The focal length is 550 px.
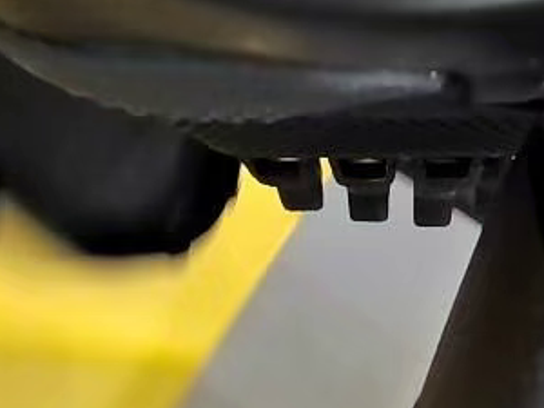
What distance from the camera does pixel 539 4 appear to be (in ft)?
0.139

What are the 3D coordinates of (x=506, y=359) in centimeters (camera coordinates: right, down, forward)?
(2.6, 1.7, 5.6)

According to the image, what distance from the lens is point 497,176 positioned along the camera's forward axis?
4.00 inches

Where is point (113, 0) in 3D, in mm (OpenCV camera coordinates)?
(-13, -17, 53)

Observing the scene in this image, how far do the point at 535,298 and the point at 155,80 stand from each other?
46mm

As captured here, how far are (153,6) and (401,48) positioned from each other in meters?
0.021

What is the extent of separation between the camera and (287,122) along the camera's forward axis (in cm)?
8.5

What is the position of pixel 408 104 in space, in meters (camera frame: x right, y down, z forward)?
(0.014, -0.010, 0.057)

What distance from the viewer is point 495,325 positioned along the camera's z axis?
2.29 inches

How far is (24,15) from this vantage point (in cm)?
6.1

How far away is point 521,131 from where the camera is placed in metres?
0.070

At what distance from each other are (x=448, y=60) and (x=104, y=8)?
31 millimetres

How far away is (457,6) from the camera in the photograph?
0.146ft

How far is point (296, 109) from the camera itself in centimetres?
6.1

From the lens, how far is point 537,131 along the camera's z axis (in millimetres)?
60
